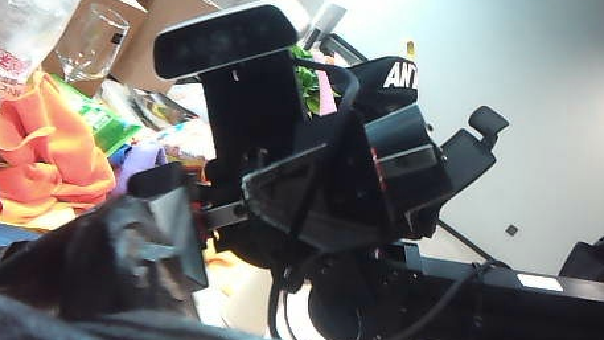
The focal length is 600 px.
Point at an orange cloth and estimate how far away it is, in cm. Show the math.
Location: (41, 136)
Edge pixels: (27, 84), (57, 201)
Span in pixels = sqrt((57 - 27)^2 + (201 - 84)^2) = 121 px
Physical span: about 15.1 cm
Depth = focal length * physical span / span in pixels = 600 * 15.1 / 121 = 74.9 cm
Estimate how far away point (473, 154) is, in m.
3.439
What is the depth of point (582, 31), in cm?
500.5
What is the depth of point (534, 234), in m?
5.295
